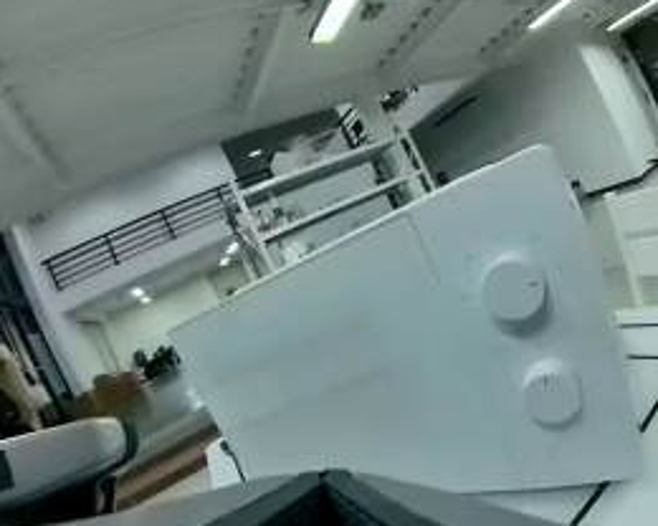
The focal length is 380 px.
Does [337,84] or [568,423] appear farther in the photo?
[337,84]

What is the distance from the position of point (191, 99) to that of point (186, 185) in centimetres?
162.0

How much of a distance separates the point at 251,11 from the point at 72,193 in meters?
2.364

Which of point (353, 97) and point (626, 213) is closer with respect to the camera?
point (626, 213)

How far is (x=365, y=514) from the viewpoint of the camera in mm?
80

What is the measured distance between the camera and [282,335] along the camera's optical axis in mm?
362

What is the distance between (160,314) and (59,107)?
2951 millimetres

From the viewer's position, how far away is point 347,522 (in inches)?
3.40

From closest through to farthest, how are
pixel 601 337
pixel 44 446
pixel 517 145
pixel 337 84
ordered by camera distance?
1. pixel 44 446
2. pixel 601 337
3. pixel 337 84
4. pixel 517 145

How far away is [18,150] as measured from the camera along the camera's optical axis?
244.3 centimetres

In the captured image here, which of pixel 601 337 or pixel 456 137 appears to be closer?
pixel 601 337

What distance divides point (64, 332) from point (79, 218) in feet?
5.023

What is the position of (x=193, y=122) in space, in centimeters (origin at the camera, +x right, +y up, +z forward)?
(-132.9, 139.8, 357.4)

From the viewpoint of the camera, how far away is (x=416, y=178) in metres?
4.114

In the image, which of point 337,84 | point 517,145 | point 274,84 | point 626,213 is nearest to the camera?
point 626,213

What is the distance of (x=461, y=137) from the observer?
18.312 feet

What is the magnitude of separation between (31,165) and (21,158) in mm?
181

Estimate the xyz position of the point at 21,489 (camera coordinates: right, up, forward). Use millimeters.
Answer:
(-145, -104, 133)

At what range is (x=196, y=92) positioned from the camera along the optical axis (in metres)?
3.195

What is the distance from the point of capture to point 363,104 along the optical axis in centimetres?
428.6

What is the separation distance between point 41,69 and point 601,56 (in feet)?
20.229

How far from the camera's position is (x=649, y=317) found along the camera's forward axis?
1.373ft

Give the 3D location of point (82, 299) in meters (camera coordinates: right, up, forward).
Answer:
(-3.193, -0.444, 4.433)
